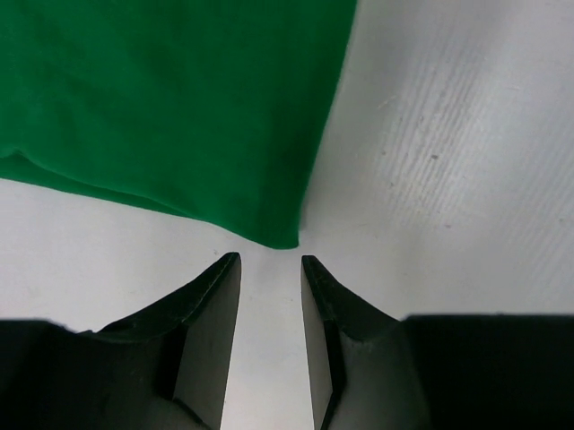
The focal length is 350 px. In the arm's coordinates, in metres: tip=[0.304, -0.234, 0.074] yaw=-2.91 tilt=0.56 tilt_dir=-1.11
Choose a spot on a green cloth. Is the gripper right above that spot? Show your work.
Green cloth: at (184, 107)
Spot straight below the gripper: (286, 221)
Error right in the image ≈ -0.049 m
Error up in the image ≈ 0.061 m
Image right, in the arm's axes = (cos(yaw), sin(yaw)) = (cos(-2.91), sin(-2.91)) = (-0.973, -0.230)
Image up, in the arm's axes = (-sin(yaw), cos(yaw)) = (0.230, -0.973)
Move = error right × image right + error up × image up = -0.049 × (-0.973, -0.230) + 0.061 × (0.230, -0.973) = (0.062, -0.048) m
Goal = tip + move = (0.304, -0.234) + (0.062, -0.048) = (0.366, -0.282) m
Length of the move = √(0.062² + (-0.048)²) = 0.078 m
Lined up (within 0.02 m)? 0.078 ≥ 0.02, so no
